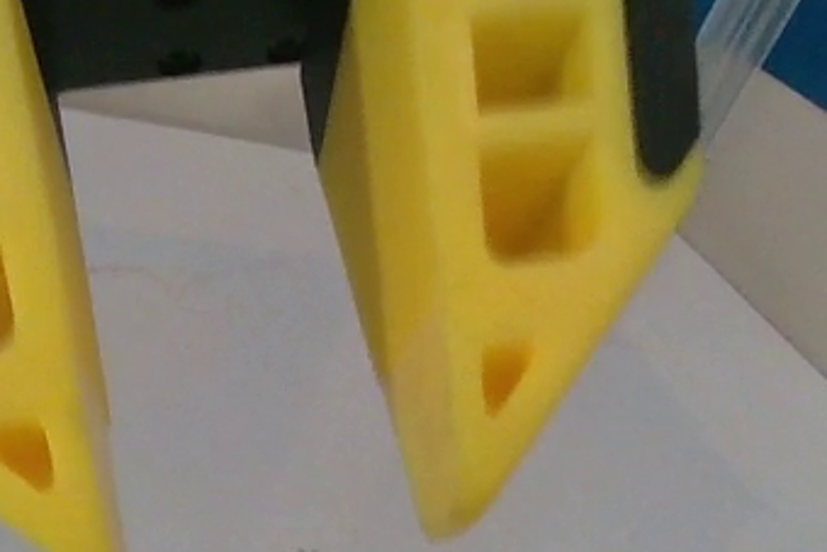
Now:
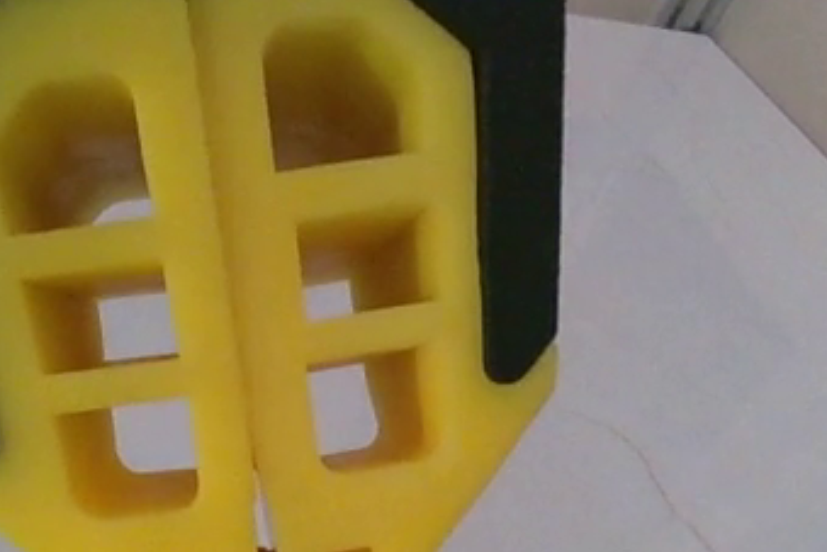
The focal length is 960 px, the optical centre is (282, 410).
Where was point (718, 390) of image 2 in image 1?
[687, 538]
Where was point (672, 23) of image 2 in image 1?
hidden
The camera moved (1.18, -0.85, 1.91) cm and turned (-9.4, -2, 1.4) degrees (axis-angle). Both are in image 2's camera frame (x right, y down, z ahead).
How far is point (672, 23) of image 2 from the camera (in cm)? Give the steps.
Same point in image 1: hidden, so can't triangulate
Depth: about 78.3 cm
